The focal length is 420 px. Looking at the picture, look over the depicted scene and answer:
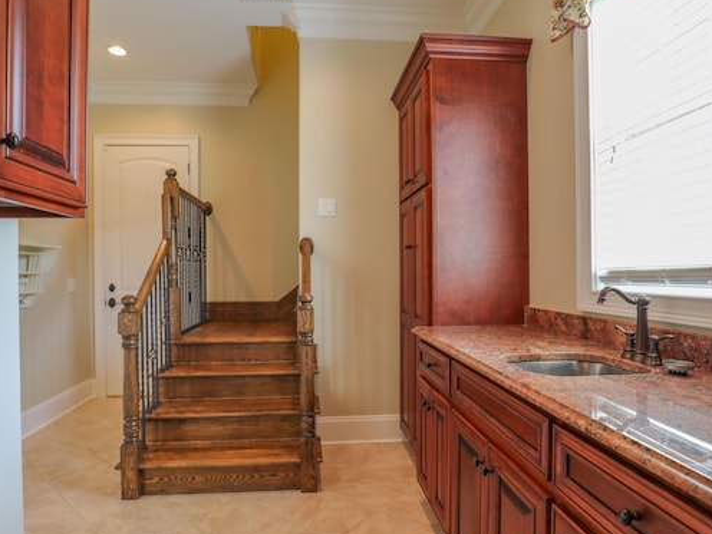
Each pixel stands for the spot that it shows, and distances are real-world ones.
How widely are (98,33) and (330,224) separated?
219 centimetres

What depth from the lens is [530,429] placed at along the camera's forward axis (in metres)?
1.07

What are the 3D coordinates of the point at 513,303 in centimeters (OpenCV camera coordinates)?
(81, 19, 219)

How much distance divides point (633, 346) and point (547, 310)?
2.04 ft

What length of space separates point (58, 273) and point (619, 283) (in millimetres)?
3937

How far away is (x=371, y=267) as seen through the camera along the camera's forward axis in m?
2.96

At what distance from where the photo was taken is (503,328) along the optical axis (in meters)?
2.06

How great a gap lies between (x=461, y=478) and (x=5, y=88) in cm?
169

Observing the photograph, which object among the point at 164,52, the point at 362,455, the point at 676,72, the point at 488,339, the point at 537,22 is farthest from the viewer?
the point at 164,52

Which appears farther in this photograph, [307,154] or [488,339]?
[307,154]

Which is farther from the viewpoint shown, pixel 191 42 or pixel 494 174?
pixel 191 42

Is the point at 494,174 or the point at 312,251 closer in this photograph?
the point at 494,174

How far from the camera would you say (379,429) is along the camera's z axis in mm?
2953

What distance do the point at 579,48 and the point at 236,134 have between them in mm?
2980

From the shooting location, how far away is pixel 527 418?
3.54 feet

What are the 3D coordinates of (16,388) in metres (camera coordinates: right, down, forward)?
(-0.97, 0.34, 1.14)

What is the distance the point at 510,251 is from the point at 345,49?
6.09ft

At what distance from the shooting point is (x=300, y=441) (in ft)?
7.45

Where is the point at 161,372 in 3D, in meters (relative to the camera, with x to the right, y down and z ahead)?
(-1.24, 0.67, 2.59)

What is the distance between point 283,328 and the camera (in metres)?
3.36

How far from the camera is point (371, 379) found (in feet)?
9.73

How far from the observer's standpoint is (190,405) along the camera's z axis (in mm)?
2486

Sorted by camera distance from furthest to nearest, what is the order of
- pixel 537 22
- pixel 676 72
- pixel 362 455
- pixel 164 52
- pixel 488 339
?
1. pixel 164 52
2. pixel 362 455
3. pixel 537 22
4. pixel 488 339
5. pixel 676 72
